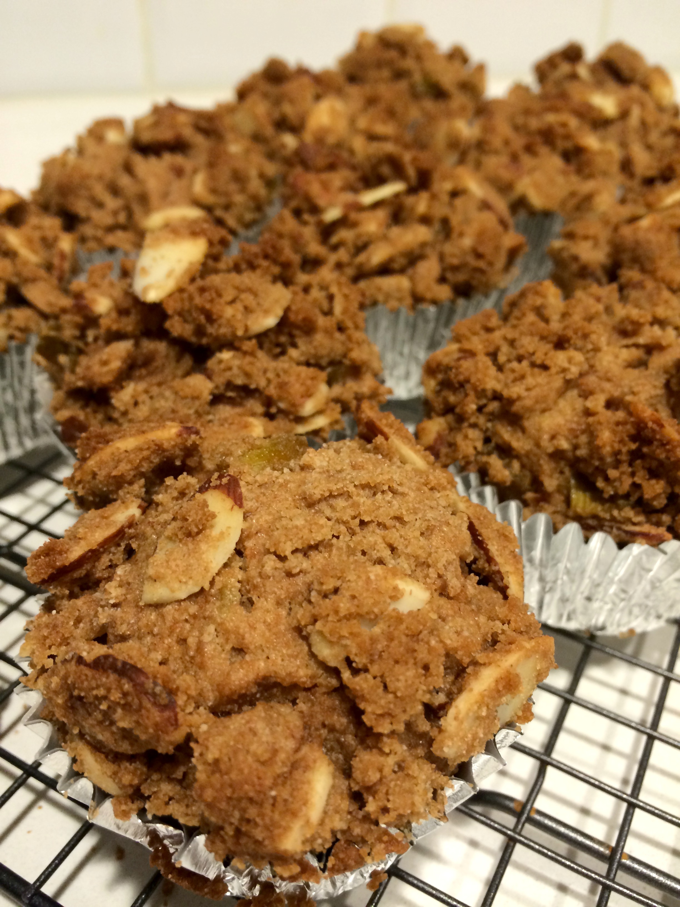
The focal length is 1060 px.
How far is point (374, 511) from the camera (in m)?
0.154
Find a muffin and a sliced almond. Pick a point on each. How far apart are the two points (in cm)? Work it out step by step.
Muffin: at (281, 635), depth ≈ 14.5 cm
Sliced almond: at (492, 697), depth ≈ 14.1 cm
Gap across the image ≈ 2.9 cm
Depth gap = 14.5 - 14.1 = 0.4 cm
Distance = √(gap across the image² + depth gap²) = √(2.9² + 0.4²) = 2.9 cm
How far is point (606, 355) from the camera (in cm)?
18.7
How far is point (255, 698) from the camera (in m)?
0.142
